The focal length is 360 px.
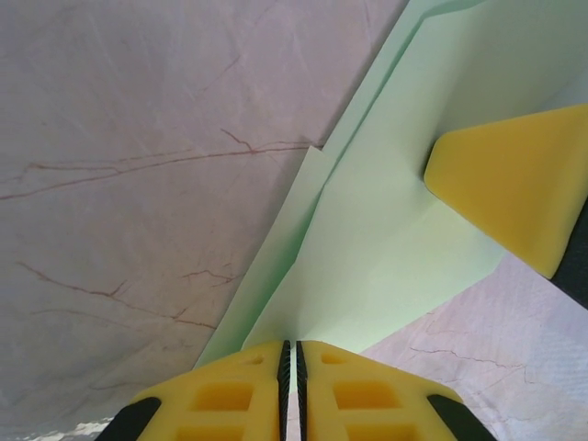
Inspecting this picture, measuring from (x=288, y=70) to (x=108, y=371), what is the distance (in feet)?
0.237

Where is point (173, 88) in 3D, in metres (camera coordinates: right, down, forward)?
(-0.020, -0.023, 0.063)

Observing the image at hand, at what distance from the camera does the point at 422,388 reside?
65 millimetres

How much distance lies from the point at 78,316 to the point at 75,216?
20 mm

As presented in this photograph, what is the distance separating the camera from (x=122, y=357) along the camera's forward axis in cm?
7.5

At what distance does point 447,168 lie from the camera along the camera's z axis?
90mm

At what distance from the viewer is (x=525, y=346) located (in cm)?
17.9

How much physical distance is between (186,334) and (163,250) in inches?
0.87

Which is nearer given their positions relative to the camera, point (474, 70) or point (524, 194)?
point (524, 194)

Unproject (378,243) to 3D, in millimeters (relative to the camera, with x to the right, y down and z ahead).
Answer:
(25, 6, 101)

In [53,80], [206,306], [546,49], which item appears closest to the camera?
[53,80]

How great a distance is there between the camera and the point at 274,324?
93mm

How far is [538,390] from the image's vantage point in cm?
21.3

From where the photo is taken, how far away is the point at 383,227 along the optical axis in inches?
3.92

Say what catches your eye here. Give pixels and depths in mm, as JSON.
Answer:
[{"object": "pale green paper sheet", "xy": [386, 239], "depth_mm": 102}]

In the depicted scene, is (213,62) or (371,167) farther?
(371,167)

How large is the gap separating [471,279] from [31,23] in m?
0.141

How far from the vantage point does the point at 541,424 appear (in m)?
0.239
